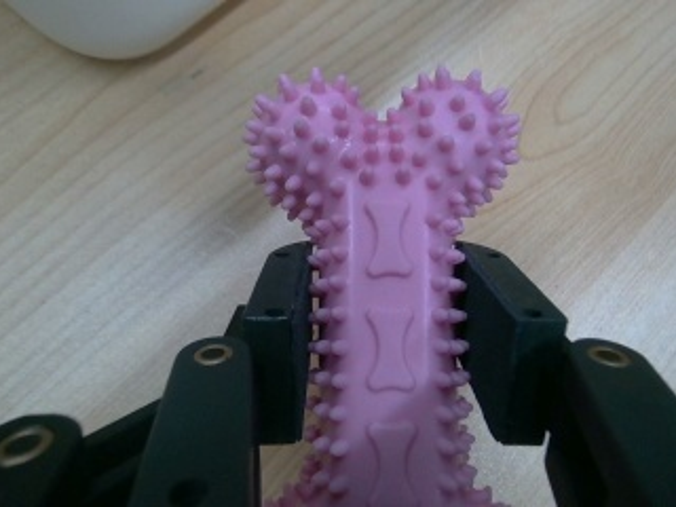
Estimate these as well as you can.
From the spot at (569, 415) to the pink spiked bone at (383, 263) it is 3.6 cm.
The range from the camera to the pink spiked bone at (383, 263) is 7.8 cm.
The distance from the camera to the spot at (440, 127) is 8.3 cm.
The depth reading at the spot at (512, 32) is 18.0 cm.
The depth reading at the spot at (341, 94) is 8.5 cm.
